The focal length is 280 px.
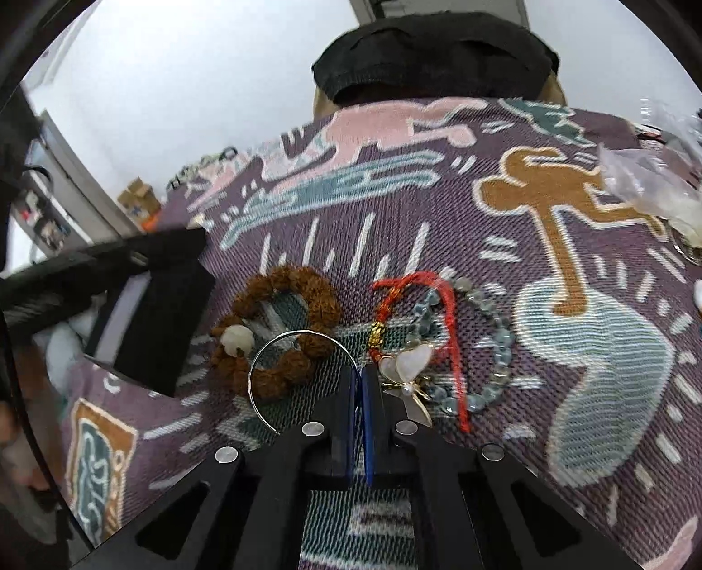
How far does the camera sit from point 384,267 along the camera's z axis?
180 millimetres

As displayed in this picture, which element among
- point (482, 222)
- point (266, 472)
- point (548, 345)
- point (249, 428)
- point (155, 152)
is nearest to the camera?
point (266, 472)

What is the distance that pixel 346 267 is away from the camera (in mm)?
191

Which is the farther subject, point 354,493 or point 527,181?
point 527,181

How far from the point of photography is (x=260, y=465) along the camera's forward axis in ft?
0.208

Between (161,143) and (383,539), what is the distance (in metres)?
2.390

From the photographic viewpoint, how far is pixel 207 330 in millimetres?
203

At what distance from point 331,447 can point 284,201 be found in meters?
0.255

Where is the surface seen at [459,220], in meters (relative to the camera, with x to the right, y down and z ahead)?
(0.076, -0.047, 0.184)

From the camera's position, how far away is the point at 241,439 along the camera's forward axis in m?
0.137

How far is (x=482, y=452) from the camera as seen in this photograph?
0.199 ft

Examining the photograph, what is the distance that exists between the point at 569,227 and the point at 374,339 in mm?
156

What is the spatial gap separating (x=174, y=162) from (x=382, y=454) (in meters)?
2.374

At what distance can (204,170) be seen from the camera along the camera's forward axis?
435 mm

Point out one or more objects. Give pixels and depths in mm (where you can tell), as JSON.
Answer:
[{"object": "grey bead bracelet", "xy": [502, 354]}, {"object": "thin silver hoop", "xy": [279, 353]}, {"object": "red cord bracelet", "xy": [397, 290]}, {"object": "butterfly clip", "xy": [410, 367], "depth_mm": 116}]

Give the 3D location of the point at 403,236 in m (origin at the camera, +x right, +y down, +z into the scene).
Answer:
(0.036, -0.034, 0.191)

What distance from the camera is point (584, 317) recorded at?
11.2 cm

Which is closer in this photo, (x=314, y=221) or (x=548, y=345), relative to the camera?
(x=548, y=345)
